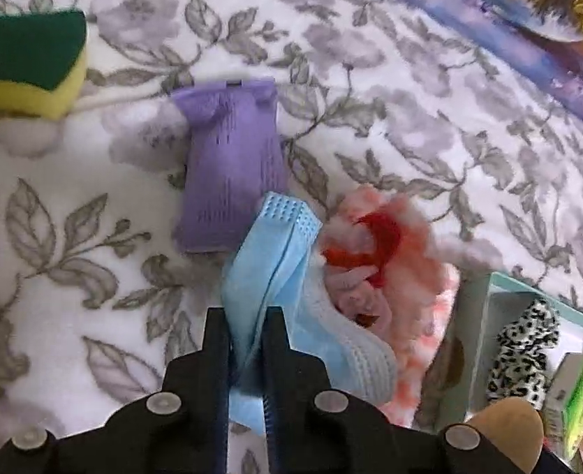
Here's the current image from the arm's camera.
Input: Which would the camera see as farther away: the point at (432, 240) or the point at (342, 350)?
Output: The point at (432, 240).
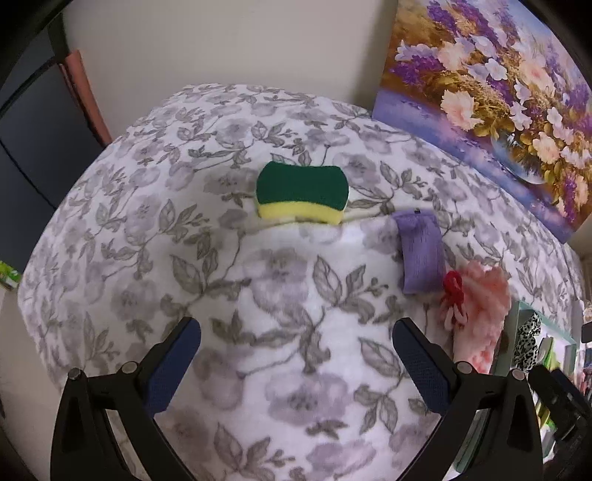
Input: Which would the camera see as farther away: the point at (241, 419) or the point at (108, 277)?
Output: The point at (108, 277).
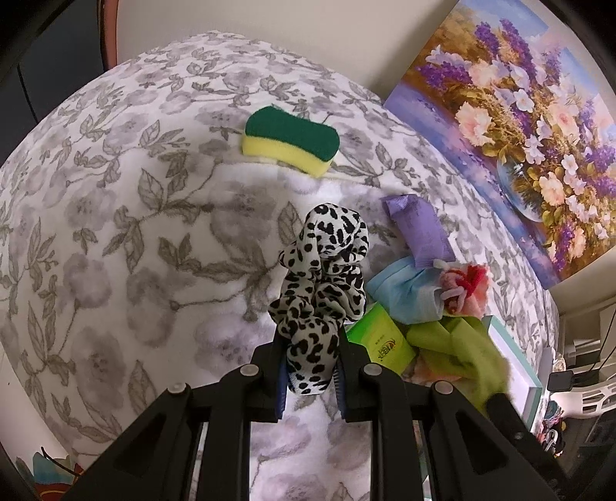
Input: Which would the camera see as farther away: the point at (192, 434) or the point at (341, 93)?
Output: The point at (341, 93).
